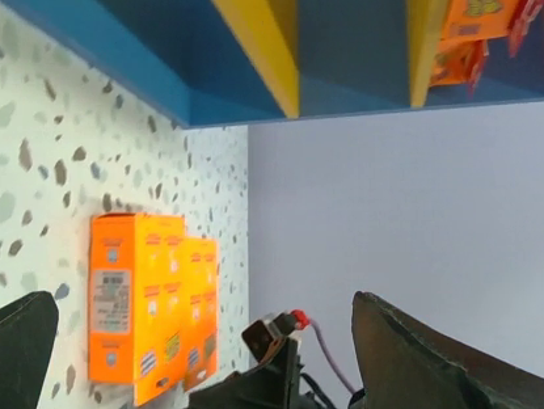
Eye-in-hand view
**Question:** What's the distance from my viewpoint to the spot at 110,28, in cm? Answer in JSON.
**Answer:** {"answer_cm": 42.6}

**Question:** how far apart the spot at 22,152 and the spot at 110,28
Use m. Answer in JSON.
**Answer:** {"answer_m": 0.154}

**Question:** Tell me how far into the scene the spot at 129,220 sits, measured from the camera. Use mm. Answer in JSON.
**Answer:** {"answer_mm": 395}

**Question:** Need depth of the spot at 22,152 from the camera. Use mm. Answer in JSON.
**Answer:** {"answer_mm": 328}

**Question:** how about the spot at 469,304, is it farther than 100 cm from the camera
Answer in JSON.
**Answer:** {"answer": false}

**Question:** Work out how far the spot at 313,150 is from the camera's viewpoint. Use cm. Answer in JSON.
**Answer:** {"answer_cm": 93.3}

